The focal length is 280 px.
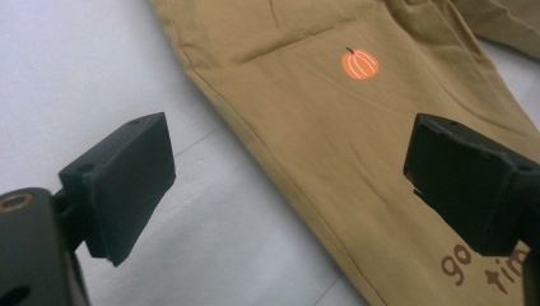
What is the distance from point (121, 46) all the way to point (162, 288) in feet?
0.451

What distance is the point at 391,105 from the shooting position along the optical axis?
6.68 inches

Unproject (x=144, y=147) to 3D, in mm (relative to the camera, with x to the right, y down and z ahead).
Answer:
(-35, -2, 77)

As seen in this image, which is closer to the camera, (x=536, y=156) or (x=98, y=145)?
(x=98, y=145)

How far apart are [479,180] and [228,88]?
0.125 metres

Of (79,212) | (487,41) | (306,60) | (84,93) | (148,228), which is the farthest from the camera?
(487,41)

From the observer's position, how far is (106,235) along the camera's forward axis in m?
0.064

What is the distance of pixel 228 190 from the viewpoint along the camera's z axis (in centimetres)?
13.4

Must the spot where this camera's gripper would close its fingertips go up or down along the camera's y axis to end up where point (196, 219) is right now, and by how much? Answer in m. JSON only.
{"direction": "down", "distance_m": 0.035}

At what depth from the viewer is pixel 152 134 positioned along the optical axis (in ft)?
0.267

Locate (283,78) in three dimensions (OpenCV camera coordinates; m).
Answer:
(0.008, -0.045, 0.168)

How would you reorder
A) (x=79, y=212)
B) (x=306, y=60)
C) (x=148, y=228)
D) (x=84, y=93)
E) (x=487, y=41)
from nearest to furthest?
1. (x=79, y=212)
2. (x=148, y=228)
3. (x=84, y=93)
4. (x=306, y=60)
5. (x=487, y=41)

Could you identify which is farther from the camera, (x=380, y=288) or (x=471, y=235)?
(x=380, y=288)

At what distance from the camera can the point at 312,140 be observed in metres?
0.151

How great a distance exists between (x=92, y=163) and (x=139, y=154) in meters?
0.013

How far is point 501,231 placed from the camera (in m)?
0.066

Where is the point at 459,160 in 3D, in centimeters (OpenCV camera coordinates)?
(5.1, 0.2, 7.4)

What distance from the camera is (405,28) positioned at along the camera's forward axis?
0.661 feet

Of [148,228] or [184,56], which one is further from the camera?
[184,56]

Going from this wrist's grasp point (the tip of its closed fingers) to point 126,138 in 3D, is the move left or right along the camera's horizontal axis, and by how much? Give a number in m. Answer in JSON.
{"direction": "left", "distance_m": 0.043}

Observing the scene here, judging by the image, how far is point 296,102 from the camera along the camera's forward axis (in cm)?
16.1

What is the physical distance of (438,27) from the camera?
19.2 cm

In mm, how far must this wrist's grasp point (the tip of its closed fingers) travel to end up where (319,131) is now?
52

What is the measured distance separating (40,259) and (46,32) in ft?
0.567

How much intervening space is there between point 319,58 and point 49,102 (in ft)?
0.508

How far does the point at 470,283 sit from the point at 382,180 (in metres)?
0.060

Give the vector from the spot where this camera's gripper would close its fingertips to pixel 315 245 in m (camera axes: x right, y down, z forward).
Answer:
(0.016, 0.047, 0.020)
